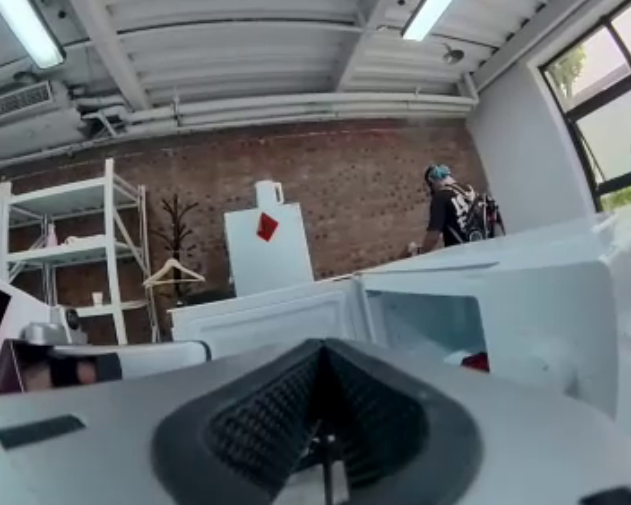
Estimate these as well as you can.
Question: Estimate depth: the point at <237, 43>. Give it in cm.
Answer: Around 168.9cm.

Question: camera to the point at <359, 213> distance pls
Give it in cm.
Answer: Around 252.0cm.

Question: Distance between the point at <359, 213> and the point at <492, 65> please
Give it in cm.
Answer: Around 224.6cm.

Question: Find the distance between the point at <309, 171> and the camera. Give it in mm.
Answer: Around 2468mm.

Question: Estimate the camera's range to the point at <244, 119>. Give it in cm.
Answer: Around 219.0cm.

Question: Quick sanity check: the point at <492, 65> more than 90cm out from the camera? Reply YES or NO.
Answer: YES.

